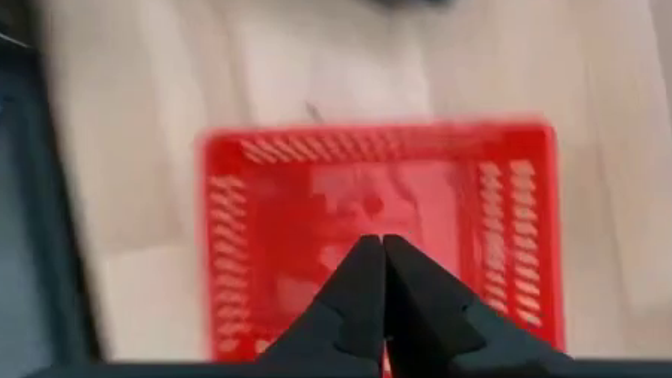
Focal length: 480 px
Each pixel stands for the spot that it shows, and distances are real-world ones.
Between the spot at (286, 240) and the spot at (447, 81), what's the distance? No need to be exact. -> Approximately 123 mm.
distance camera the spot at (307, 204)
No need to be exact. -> Estimated at 253 mm.
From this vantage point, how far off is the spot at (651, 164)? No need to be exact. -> Looks like 278 mm.
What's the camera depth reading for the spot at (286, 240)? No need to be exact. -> That's 252 mm.
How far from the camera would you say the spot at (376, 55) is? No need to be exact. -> Roughly 259 mm from the viewpoint.
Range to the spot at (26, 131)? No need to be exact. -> About 235 mm from the camera.
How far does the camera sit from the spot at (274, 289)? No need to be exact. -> Somewhere near 251 mm.
